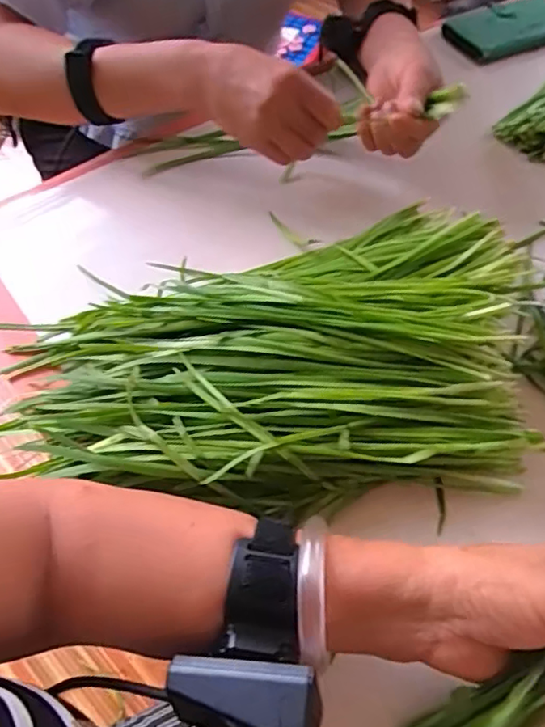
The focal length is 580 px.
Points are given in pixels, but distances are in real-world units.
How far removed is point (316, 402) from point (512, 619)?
6.06 inches

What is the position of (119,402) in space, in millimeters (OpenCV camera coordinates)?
(-97, 25, 362)

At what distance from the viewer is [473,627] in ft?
0.864

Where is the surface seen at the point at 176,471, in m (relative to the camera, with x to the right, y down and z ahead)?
(-0.055, 0.063, 0.332)

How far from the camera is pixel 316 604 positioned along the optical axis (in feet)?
0.860

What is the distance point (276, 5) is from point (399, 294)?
0.519 metres

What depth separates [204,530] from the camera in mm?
291

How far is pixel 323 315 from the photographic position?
37.3 cm

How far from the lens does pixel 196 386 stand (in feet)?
1.174

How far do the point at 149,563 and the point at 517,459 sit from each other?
0.247 m

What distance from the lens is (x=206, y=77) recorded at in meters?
0.466

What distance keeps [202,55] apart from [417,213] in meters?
0.213

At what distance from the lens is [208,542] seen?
28.5 centimetres

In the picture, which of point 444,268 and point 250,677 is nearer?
point 250,677

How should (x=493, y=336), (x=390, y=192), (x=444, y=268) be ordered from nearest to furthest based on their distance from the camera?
(x=493, y=336), (x=444, y=268), (x=390, y=192)

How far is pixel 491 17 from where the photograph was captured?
28.42 inches

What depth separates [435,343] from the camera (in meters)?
0.361

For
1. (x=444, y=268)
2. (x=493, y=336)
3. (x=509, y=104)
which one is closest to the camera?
(x=493, y=336)

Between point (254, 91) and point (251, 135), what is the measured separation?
0.130 ft

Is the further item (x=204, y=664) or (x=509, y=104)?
(x=509, y=104)

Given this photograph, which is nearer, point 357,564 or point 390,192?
point 357,564

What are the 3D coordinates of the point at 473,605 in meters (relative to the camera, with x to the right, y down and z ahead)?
(0.091, 0.110, 0.261)

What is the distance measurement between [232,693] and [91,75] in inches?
18.08
